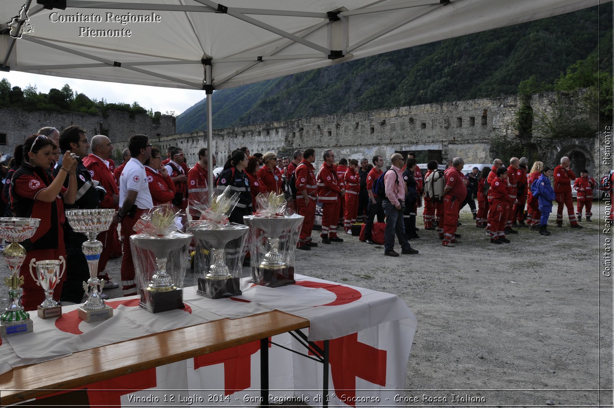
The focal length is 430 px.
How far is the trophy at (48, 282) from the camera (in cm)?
201.6
